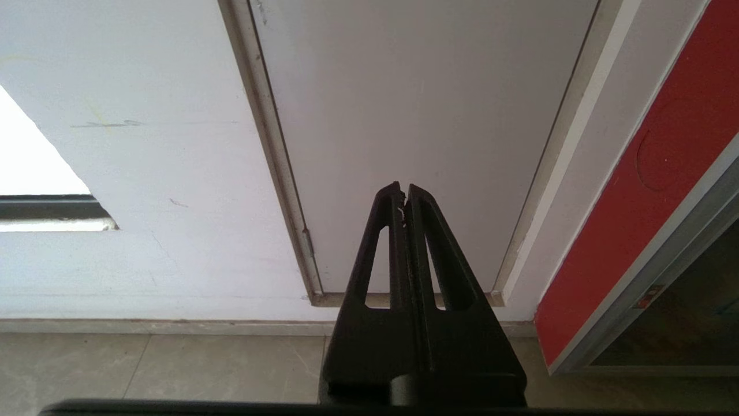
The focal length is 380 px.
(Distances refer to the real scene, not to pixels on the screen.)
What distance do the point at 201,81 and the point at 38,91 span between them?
30.2 cm

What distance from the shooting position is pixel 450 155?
75.7 centimetres

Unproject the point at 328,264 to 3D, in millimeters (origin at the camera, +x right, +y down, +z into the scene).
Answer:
(-111, 137, 1039)

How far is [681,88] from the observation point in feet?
1.824

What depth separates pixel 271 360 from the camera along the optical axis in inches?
45.27

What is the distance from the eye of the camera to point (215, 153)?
0.744 meters

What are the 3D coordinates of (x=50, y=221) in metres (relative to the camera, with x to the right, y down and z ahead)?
(-0.806, 0.018, 0.952)

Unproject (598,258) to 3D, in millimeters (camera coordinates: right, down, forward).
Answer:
(473, 91, 769)

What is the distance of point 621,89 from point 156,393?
54.64 inches

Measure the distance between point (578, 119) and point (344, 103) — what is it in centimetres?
42.3

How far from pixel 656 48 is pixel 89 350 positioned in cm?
169.7

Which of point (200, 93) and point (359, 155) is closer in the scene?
point (200, 93)

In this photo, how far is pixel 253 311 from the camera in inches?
46.12

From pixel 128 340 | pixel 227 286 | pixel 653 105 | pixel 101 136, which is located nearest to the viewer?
pixel 653 105

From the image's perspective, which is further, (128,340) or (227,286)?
(128,340)

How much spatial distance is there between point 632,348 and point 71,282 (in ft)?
5.040

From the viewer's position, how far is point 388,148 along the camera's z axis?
75.5cm

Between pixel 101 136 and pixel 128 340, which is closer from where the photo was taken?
pixel 101 136

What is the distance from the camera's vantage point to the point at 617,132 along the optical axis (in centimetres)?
66.2

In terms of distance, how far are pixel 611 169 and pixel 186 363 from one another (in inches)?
49.93

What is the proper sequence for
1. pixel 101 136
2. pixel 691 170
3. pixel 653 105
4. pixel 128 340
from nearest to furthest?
pixel 691 170 → pixel 653 105 → pixel 101 136 → pixel 128 340

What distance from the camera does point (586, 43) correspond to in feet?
1.958

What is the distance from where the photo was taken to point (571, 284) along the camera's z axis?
87.5 cm
